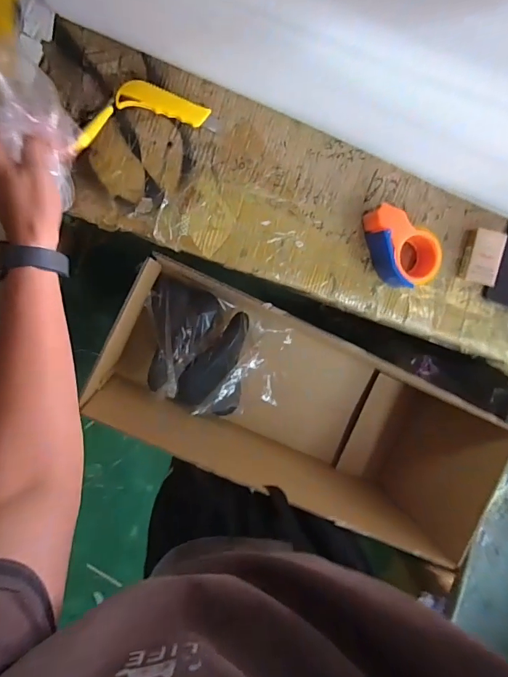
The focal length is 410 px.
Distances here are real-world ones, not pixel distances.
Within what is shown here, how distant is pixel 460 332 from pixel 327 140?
0.396 metres

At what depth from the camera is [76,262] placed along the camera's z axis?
1.259 meters

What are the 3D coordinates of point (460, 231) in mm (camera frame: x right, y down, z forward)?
(351, -184, 686)

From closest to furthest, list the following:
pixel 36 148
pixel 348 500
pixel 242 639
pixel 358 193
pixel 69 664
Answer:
pixel 69 664 → pixel 242 639 → pixel 36 148 → pixel 358 193 → pixel 348 500

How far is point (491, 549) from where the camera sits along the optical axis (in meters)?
0.878

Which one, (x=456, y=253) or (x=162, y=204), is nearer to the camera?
(x=162, y=204)

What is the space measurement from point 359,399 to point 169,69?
86.0 cm

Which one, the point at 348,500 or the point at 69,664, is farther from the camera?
the point at 348,500

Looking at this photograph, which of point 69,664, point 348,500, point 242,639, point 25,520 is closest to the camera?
point 69,664

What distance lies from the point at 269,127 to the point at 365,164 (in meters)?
0.166

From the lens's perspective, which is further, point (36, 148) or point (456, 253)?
point (456, 253)

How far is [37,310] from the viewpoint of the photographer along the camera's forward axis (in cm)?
40.9

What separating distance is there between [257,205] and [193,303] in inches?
14.98

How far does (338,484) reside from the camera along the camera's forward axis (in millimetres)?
1082

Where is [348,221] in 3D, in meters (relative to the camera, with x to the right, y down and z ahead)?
(0.155, -0.193, 0.659)

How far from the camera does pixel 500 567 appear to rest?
87.4 cm

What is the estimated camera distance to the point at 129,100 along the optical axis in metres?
0.565

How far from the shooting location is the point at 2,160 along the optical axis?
0.401 metres

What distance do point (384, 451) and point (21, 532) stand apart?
37.79 inches

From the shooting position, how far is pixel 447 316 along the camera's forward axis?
70.1 cm

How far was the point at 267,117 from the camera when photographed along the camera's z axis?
1.984ft

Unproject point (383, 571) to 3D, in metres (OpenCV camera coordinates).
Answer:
(0.460, 0.823, 1.482)

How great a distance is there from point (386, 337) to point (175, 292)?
2.155 feet
